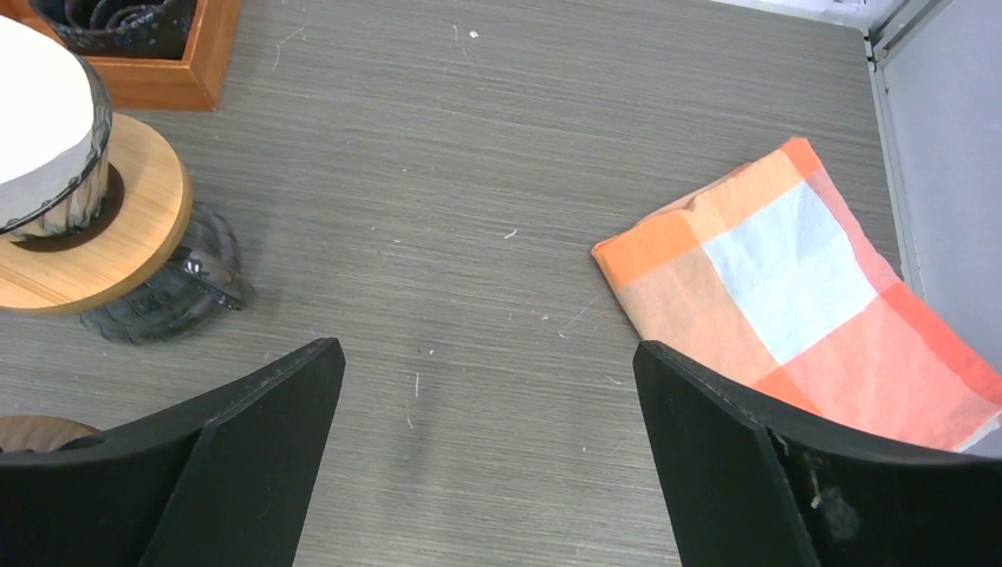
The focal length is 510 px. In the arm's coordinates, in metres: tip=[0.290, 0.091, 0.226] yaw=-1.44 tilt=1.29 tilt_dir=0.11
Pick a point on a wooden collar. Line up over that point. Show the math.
Wooden collar: pixel (106, 236)
Going straight down, the gripper lands at: (465, 445)
Error right in the picture ≈ -0.190 m
Error up in the picture ≈ 0.087 m
Picture right, in the arm's axes = (cos(yaw), sin(yaw)) = (cos(-1.44), sin(-1.44)) = (0.130, -0.991)
Picture up, in the arm's axes = (-sin(yaw), cos(yaw)) = (0.991, 0.130)
Move = error right × picture right + error up × picture up = -0.190 × (0.130, -0.991) + 0.087 × (0.991, 0.130) = (0.062, 0.200) m
New position = tip + move = (0.290, 0.091) + (0.062, 0.200) = (0.352, 0.291) m
Length of the move = √(0.062² + 0.200²) = 0.209 m
Lined up already (within 0.02 m)? 0.209 ≥ 0.02, so no
